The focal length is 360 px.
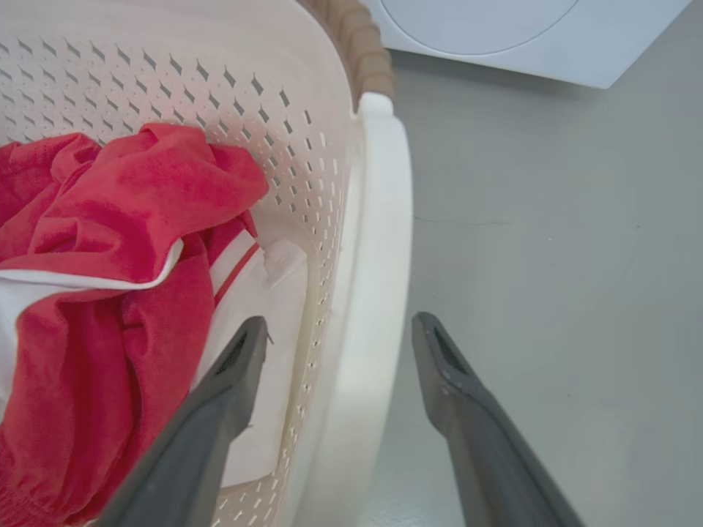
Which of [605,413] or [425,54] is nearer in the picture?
[605,413]

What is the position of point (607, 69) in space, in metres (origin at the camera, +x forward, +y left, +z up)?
(0.245, -0.168, 0.127)

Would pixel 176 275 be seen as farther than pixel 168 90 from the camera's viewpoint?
No

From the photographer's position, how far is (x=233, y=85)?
163mm

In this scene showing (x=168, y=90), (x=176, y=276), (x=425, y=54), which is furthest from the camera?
(x=425, y=54)

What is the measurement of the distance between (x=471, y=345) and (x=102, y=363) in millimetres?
186

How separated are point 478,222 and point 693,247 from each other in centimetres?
13.9

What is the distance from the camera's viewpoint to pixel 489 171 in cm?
25.1

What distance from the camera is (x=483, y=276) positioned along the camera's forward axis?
0.747 ft

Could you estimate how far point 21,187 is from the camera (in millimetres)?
186

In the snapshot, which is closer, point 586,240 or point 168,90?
point 168,90

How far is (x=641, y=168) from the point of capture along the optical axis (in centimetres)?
25.1

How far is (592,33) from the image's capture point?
224mm

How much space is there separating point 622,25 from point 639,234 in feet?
0.407

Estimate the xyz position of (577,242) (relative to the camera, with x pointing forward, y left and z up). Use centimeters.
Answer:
(23.4, -14.4, 1.3)

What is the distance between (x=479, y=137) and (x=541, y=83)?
6.7 centimetres

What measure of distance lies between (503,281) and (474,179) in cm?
7.2

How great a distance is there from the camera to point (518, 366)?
0.209 m

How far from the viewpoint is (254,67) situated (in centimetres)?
15.2

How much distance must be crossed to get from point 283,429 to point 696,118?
348 millimetres

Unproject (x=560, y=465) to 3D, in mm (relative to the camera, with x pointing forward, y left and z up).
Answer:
(191, -116, -112)

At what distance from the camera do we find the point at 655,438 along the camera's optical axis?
0.644ft

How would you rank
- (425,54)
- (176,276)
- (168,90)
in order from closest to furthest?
(176,276), (168,90), (425,54)
